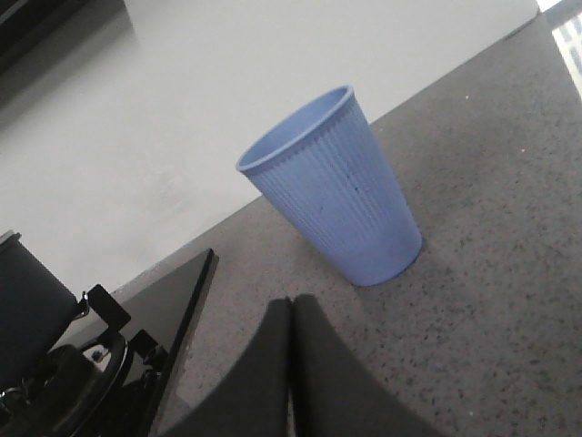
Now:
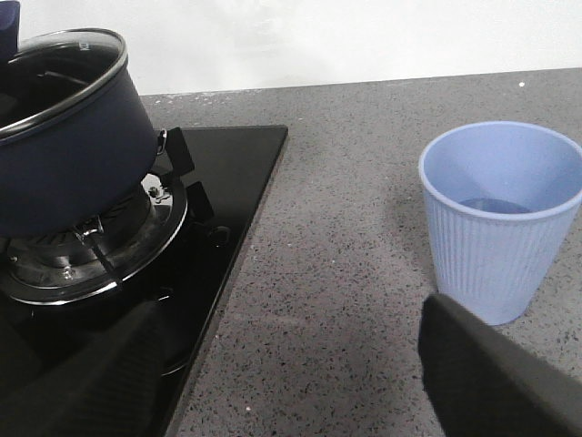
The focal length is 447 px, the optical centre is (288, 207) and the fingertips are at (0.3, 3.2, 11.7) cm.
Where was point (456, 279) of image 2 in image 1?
[324, 240]
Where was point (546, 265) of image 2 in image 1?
[380, 181]
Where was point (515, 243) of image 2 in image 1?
[320, 166]
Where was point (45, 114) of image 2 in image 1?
out of view
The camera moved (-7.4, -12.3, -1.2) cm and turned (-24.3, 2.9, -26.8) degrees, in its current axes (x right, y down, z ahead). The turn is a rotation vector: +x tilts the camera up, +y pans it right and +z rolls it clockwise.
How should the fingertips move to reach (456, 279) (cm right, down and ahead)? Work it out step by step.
In image 1: (324, 240)
Lens distortion: small
Without the rotation = (324, 240) rotated by (24.3, -2.9, 26.8) degrees = (329, 60)
Shift in y = 60 − 279 = -219 px
Pixels from centre = 60 − 207 = -147 px
Depth = (focal length × move down − pixels from centre × move ahead) / shift = (447 × (-12.3) − (-147) × (-1.2)) / (-219) = (-5498.1 − 176.4) / (-219) = -5674.5 / (-219) = 25.9 cm
Right of the camera = (x − centre x) × depth / focal length = (456 − 288) × 25.9 / 447 = 9.7 cm
Down from the camera = (y − centre y) × depth / focal length = (279 − 207) × 25.9 / 447 = 4.2 cm
From the fingertips = (right, down, depth) − fingertips = (9.7, 4.2, 25.9) − (0.3, 3.2, 11.7) = (9.4, 1.0, 14.2) cm
Is that point where the fingertips would close? no
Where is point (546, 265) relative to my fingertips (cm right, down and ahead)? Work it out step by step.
In image 1: (380, 181)
Lens distortion: small
Without the rotation = (380, 181) rotated by (24.3, -2.9, 26.8) degrees = (414, 29)
Shift in y = 29 − 265 = -236 px
Pixels from centre = 29 − 207 = -178 px
Depth = (focal length × move down − pixels from centre × move ahead) / shift = (447 × (-12.3) − (-178) × (-1.2)) / (-236) = (-5498.1 − 213.6) / (-236) = -5711.7 / (-236) = 24.2 cm
Right of the camera ≈ 13.8 cm
Down from the camera ≈ 3.1 cm
From the fingertips = (right, down, depth) − fingertips = (13.8, 3.1, 24.2) − (0.3, 3.2, 11.7) = (13.5, -0.1, 12.5) cm
Is that point where the fingertips would close? no
